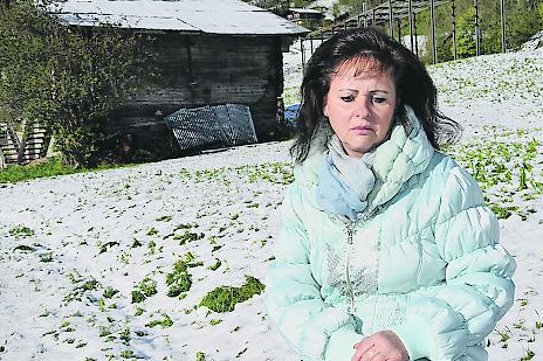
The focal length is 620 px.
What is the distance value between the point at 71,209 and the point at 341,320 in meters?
10.6

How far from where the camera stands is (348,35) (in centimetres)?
242

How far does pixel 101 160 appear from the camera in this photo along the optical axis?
1932 cm

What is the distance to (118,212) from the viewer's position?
10864mm

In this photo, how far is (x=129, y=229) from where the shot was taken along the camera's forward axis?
9637mm

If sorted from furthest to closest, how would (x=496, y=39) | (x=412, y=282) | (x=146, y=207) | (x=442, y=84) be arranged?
(x=496, y=39)
(x=442, y=84)
(x=146, y=207)
(x=412, y=282)

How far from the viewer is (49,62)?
18.0 meters

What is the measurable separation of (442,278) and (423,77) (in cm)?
78

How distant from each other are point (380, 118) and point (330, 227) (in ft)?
1.47

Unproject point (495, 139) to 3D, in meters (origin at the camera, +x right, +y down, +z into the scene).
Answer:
(5.28, -0.97, 14.65)

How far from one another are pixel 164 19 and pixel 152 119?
352 cm

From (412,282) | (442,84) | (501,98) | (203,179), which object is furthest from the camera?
(442,84)

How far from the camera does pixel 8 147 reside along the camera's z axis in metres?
23.2

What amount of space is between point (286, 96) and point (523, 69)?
1347cm

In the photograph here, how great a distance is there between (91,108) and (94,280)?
11.7 m

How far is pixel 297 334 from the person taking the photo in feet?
7.37

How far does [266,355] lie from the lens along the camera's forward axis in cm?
516

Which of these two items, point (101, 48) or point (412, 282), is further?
point (101, 48)

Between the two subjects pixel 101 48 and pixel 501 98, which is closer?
pixel 101 48

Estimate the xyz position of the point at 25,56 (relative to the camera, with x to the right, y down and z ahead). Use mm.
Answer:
(-7260, -3657, 18250)

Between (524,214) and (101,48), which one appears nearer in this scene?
(524,214)

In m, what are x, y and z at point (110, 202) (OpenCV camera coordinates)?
(-3.03, 0.42, 11.77)

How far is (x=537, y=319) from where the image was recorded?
4801 mm
